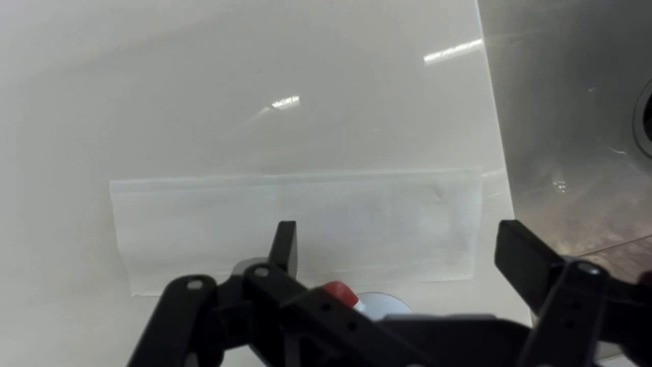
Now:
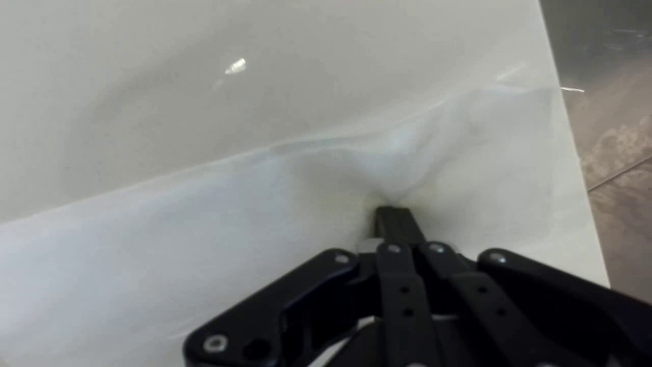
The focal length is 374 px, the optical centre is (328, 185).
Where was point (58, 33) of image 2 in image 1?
[207, 42]
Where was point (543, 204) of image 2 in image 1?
[485, 226]
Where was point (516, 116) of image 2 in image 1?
[472, 158]
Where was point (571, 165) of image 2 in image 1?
[507, 202]
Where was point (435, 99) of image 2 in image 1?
[420, 133]
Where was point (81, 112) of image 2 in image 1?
[203, 88]
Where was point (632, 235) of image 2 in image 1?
hidden
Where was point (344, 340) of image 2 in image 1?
on the gripper
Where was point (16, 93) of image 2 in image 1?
[171, 69]
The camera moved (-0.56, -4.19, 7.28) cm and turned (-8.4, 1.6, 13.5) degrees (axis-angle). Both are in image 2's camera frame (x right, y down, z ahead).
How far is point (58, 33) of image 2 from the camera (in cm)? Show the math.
Match in image 1: (207, 42)
Lens distortion: small
Without the rotation = (207, 42) rotated by (8.4, -1.6, -13.5) degrees = (148, 11)
Shift in x = 148 - 58 = 90 px
Pixels from centre = 148 - 328 = -180 px
Depth = (focal length × move right - pixels from centre × move ahead) / shift = (374 × (-0.56) - (-180) × 7.28) / 90 = (-209.44 - (-1310.4)) / 90 = 1100.96 / 90 = 12.2 cm
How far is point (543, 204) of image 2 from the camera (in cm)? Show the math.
Match in image 1: (485, 226)
Lens distortion: small
Without the rotation = (485, 226) rotated by (8.4, -1.6, -13.5) degrees = (472, 135)
Shift in x = 472 - 543 = -71 px
Pixels from centre = 472 - 328 = 144 px
Depth = (focal length × move right - pixels from centre × move ahead) / shift = (374 × (-0.56) - 144 × 7.28) / (-71) = (-209.44 - 1048.32) / (-71) = -1257.76 / (-71) = 17.7 cm
